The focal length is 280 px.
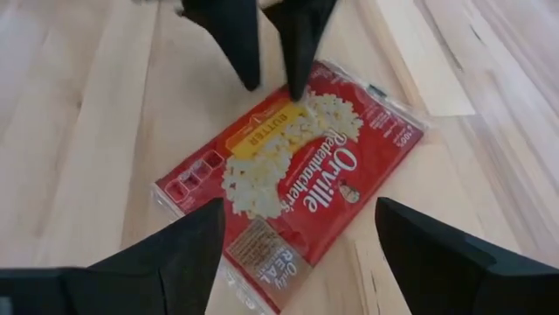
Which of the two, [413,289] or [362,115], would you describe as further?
[362,115]

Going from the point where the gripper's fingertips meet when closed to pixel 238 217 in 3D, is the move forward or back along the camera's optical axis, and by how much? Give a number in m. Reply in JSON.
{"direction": "forward", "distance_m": 0.061}

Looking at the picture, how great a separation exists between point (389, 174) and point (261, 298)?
11.4cm

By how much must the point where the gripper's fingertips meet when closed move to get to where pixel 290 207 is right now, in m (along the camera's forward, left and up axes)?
(0.065, 0.003, -0.011)

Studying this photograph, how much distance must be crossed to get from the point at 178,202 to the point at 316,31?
0.14 metres

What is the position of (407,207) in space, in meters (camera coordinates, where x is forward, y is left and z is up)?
(0.095, -0.043, -0.016)

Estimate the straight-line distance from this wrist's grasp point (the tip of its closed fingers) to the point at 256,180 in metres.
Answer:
0.08

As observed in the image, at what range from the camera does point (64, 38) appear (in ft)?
0.83

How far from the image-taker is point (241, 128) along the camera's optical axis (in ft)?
0.66

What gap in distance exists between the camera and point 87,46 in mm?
250

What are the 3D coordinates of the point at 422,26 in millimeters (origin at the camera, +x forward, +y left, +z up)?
(291, -150, 138)

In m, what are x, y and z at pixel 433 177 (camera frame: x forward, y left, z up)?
(0.205, -0.113, -0.013)

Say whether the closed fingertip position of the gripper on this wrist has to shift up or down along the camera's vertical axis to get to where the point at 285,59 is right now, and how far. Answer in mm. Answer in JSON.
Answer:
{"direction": "up", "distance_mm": 84}

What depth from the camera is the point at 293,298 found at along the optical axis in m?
0.16

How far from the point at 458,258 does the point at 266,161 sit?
0.442ft

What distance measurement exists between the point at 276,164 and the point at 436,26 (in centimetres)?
24.3

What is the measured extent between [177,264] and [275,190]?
11.7cm

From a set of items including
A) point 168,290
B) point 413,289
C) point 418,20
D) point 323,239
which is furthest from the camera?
point 418,20

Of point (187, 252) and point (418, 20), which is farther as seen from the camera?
point (418, 20)

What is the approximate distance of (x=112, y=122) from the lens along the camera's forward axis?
21.2 cm

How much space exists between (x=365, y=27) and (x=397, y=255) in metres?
0.26

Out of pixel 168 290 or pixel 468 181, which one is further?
pixel 468 181

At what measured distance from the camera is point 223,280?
163 millimetres

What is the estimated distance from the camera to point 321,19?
6.93 inches

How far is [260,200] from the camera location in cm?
17.5

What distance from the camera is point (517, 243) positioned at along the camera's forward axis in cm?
18.4

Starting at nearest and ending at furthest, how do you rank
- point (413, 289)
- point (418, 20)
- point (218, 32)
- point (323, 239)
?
point (413, 289), point (323, 239), point (218, 32), point (418, 20)
